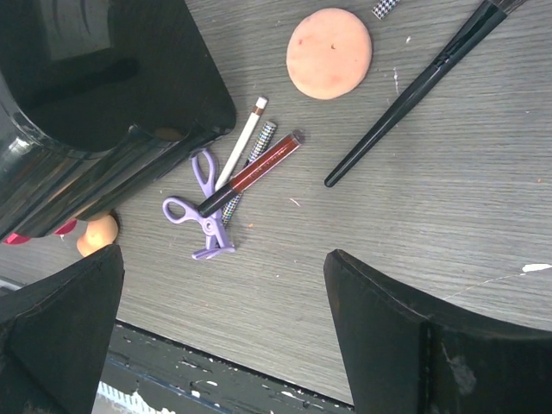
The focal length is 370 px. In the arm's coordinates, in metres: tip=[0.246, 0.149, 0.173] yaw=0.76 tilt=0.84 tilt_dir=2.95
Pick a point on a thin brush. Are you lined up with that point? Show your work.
Thin brush: pixel (486, 19)
Spot straight below the gripper: (341, 195)
Error right in the picture ≈ 0.080 m
Error up in the picture ≈ 0.110 m
Picture right, in the arm's axes = (cos(yaw), sin(yaw)) = (cos(0.76), sin(0.76)) = (0.725, 0.689)
Picture up, in the arm's axes = (-sin(yaw), cos(yaw)) = (-0.689, 0.725)
Move = error right · picture right + error up · picture up = 0.080 · (0.725, 0.689) + 0.110 · (-0.689, 0.725) = (-0.018, 0.135) m
Goal = tip + move = (0.246, 0.149) + (-0.018, 0.135) = (0.228, 0.284) m
Length of the move = √((-0.018)² + 0.135²) = 0.136 m
Lined up (within 0.02 m)? 0.136 ≥ 0.02, so no
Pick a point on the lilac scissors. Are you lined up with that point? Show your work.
Lilac scissors: pixel (217, 241)
Spot straight below the gripper: (341, 195)
Error right in the picture ≈ -0.107 m
Error up in the picture ≈ -0.052 m
Picture right, in the arm's axes = (cos(yaw), sin(yaw)) = (cos(0.76), sin(0.76)) = (0.725, 0.689)
Picture up, in the arm's axes = (-sin(yaw), cos(yaw)) = (-0.689, 0.725)
Move = error right · picture right + error up · picture up = -0.107 · (0.725, 0.689) + (-0.052) · (-0.689, 0.725) = (-0.042, -0.111) m
Goal = tip + move = (0.246, 0.149) + (-0.042, -0.111) = (0.204, 0.038) m
Length of the move = √((-0.042)² + (-0.111)²) = 0.119 m
Lined up (within 0.02 m)? 0.119 ≥ 0.02, so no
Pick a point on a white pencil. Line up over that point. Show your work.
White pencil: pixel (258, 108)
Spot straight below the gripper: (341, 195)
Error right in the picture ≈ -0.067 m
Error up in the picture ≈ 0.065 m
Picture right, in the arm's axes = (cos(yaw), sin(yaw)) = (cos(0.76), sin(0.76)) = (0.725, 0.689)
Picture up, in the arm's axes = (-sin(yaw), cos(yaw)) = (-0.689, 0.725)
Move = error right · picture right + error up · picture up = -0.067 · (0.725, 0.689) + 0.065 · (-0.689, 0.725) = (-0.093, 0.001) m
Goal = tip + move = (0.246, 0.149) + (-0.093, 0.001) = (0.153, 0.150) m
Length of the move = √((-0.093)² + 0.001²) = 0.093 m
Lined up before moving (within 0.02 m)? 0.093 ≥ 0.02, so no
